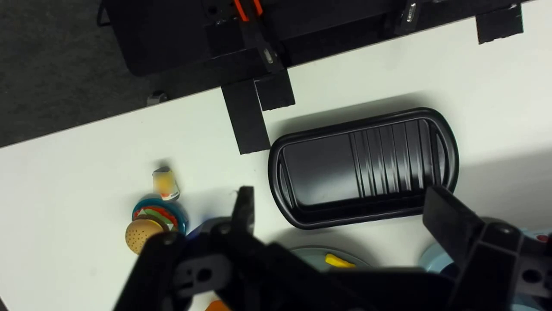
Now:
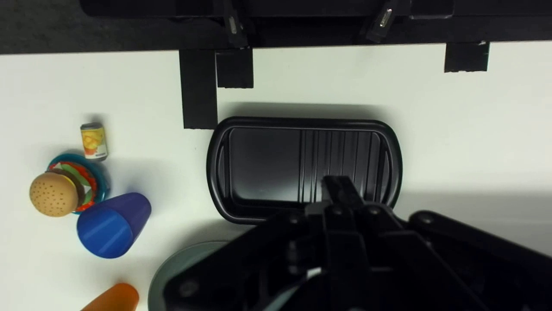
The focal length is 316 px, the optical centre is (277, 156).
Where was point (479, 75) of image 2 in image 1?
[516, 39]
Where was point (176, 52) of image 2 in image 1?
[218, 89]
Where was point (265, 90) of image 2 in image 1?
[307, 103]
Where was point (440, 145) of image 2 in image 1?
[490, 114]
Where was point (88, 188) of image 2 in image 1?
[171, 225]
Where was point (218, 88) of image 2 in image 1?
[263, 111]
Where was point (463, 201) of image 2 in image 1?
[525, 163]
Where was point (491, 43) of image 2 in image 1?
[523, 4]
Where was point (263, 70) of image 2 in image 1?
[301, 85]
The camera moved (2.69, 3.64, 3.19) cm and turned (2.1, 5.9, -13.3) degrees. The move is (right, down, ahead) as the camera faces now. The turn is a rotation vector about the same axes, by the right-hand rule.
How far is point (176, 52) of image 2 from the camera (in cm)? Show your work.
In image 1: (218, 89)
Lens distortion: small
Corrected for the turn = (218, 89) rotated by (-2.1, -5.9, 13.3) degrees = (201, 84)
Parallax in y = 84 - 52 = 32 px
Pixels from centre = 84 - 156 = -72 px
Depth = (focal length · move down - pixels from centre · move ahead) / parallax = (316 · 3.64 - (-72) · 3.19) / 32 = (1150.24 - (-229.68)) / 32 = 1379.92 / 32 = 43.1 cm
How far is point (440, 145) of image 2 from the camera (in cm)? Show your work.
In image 1: (490, 114)
Lens distortion: small
Corrected for the turn = (490, 114) rotated by (-2.1, -5.9, 13.3) degrees = (448, 171)
Parallax in y = 171 - 145 = 26 px
Pixels from centre = 171 - 156 = 15 px
Depth = (focal length · move down - pixels from centre · move ahead) / parallax = (316 · 3.64 - 15 · 3.19) / 26 = (1150.24 - 47.85) / 26 = 1102.39 / 26 = 42.4 cm
